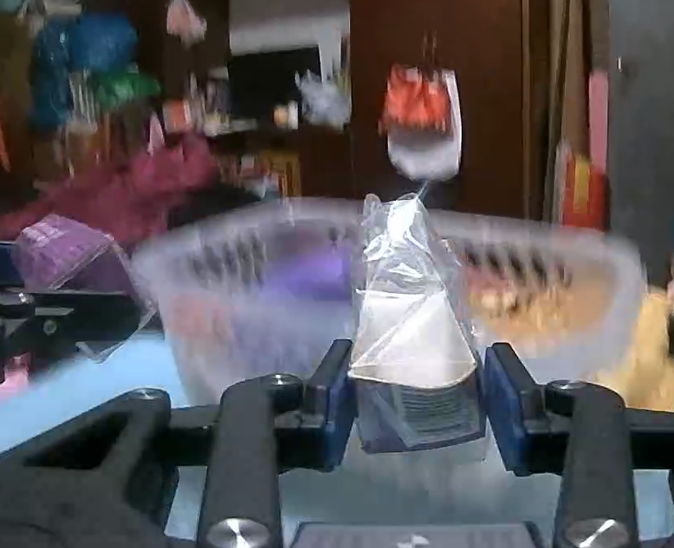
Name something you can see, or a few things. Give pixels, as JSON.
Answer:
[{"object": "clear-wrapped packet", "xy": [413, 344]}, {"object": "clear slotted basket", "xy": [553, 320]}]

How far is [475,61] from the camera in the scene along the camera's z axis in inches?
92.39

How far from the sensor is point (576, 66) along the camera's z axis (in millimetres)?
2462

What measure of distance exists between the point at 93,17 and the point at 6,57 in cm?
72.8

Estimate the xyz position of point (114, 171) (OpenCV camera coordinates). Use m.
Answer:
(-0.634, -0.275, 1.636)

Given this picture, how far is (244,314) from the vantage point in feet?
1.047

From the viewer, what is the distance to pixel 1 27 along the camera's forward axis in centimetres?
318.1

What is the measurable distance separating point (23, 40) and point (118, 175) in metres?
2.281

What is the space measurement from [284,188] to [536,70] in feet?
4.170

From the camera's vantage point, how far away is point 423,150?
2507 mm

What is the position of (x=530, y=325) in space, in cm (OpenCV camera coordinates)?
(13.0, 3.6, 40.3)

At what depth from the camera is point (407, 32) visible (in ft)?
8.050

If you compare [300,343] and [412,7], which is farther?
[412,7]

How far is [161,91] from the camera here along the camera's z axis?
10.488ft

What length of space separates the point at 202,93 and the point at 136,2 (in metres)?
0.680

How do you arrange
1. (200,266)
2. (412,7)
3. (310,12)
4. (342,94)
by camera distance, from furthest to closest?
(310,12) > (342,94) > (412,7) > (200,266)

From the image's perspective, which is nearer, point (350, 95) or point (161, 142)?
point (350, 95)

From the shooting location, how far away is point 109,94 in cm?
300.2
